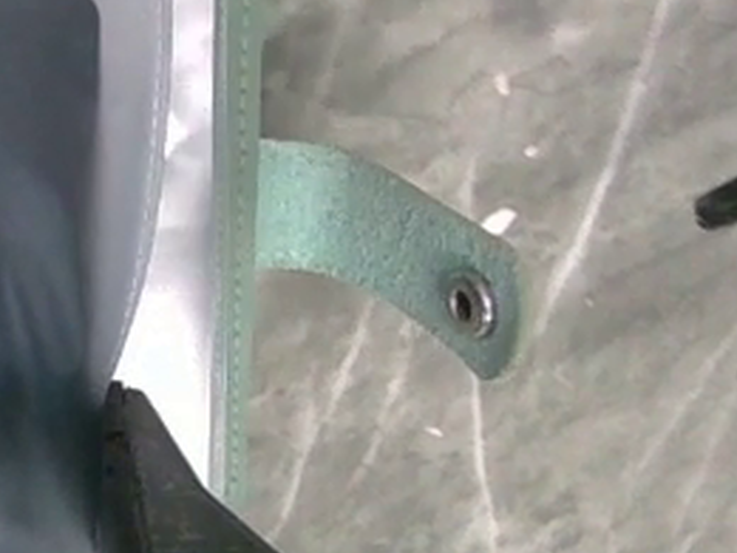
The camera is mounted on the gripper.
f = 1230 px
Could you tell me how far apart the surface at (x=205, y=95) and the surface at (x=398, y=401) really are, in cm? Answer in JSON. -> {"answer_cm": 9.1}
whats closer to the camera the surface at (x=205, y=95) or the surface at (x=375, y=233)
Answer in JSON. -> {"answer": "surface at (x=205, y=95)"}
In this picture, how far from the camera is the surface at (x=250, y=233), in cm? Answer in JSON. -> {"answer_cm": 21.5}
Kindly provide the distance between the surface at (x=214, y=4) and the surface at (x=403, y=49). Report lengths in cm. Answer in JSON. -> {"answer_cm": 4.6}
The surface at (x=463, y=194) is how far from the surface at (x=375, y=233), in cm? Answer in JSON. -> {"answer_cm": 3.1}
